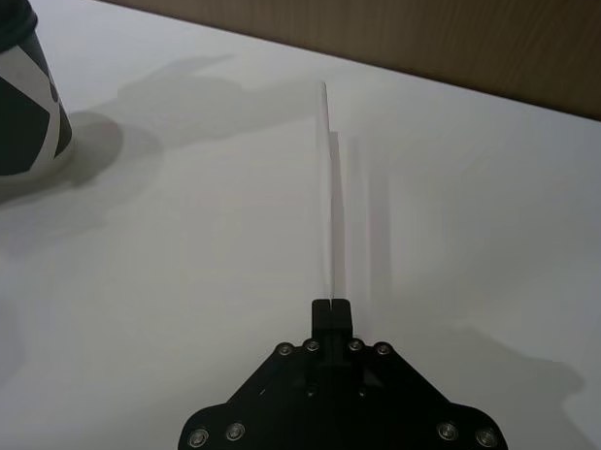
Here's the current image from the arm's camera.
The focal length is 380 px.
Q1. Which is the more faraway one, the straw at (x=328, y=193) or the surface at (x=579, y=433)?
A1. The straw at (x=328, y=193), it's more distant.

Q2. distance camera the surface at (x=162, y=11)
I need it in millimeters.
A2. Depth: 424 millimeters.

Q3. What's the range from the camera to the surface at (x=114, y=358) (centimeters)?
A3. Around 18.8 centimeters.

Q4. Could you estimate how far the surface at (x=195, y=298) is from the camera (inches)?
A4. Its depth is about 8.3 inches.

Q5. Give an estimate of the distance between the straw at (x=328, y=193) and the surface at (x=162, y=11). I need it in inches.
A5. The distance is about 12.9 inches.

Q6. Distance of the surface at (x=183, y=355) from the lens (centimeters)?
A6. Estimated at 19.0 centimeters.

